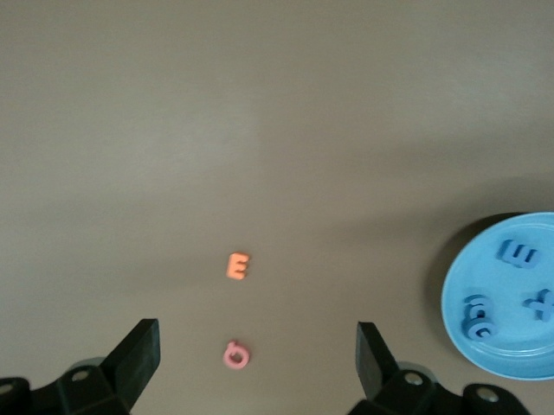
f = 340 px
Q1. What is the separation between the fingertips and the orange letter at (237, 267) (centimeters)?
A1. 25.3

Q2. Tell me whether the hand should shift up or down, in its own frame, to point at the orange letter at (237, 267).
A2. down

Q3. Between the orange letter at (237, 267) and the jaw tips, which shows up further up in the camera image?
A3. The orange letter at (237, 267)

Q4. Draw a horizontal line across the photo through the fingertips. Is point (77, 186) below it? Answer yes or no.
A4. No

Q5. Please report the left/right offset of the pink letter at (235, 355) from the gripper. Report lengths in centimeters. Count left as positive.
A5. 4.8

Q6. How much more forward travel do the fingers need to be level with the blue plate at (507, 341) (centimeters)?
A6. 22.6

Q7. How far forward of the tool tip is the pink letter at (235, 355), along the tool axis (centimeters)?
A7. 26.6

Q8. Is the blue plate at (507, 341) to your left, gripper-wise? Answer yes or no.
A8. No

